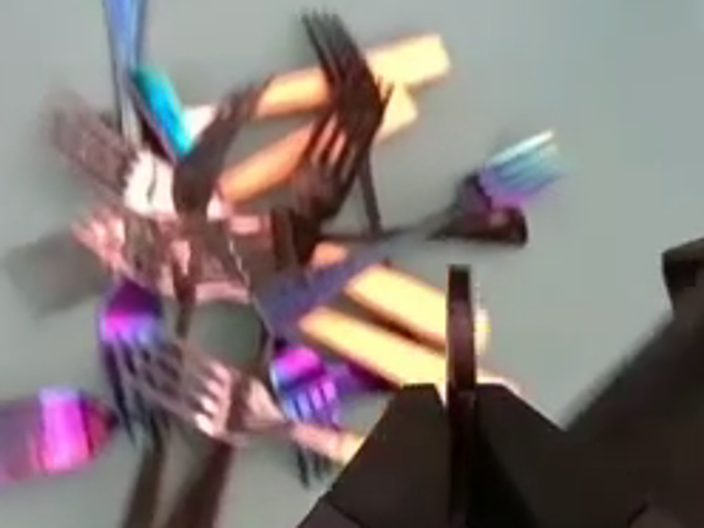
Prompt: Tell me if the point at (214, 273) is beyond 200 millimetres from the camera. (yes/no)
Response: yes

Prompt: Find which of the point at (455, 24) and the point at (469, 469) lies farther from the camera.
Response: the point at (455, 24)

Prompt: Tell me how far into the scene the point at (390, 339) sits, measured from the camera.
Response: around 377 millimetres

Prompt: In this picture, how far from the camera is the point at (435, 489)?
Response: around 76 millimetres

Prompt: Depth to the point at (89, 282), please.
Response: around 341 millimetres

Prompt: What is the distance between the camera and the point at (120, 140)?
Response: around 358 millimetres

